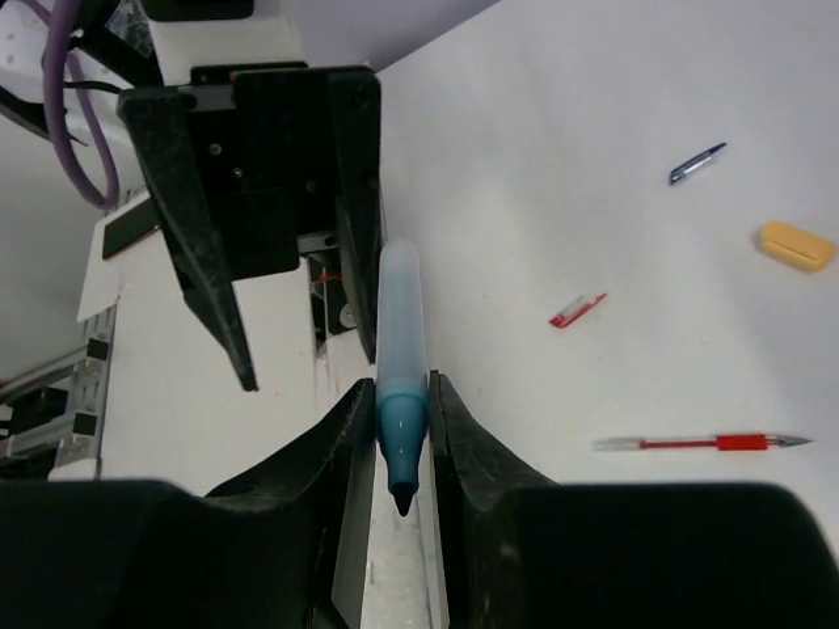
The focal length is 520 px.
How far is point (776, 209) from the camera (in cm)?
38.6
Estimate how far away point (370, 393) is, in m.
0.129
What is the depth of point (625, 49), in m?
0.500
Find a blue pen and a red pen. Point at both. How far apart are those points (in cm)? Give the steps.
Blue pen: pixel (400, 346), depth ≈ 15.0 cm
Red pen: pixel (724, 442), depth ≈ 35.1 cm
Gap in the image plane ≈ 22.6 cm
Depth gap = 35.1 − 15.0 = 20.1 cm
Distance = √(gap in the image plane² + depth gap²) = √(22.6² + 20.1²) = 30.2 cm
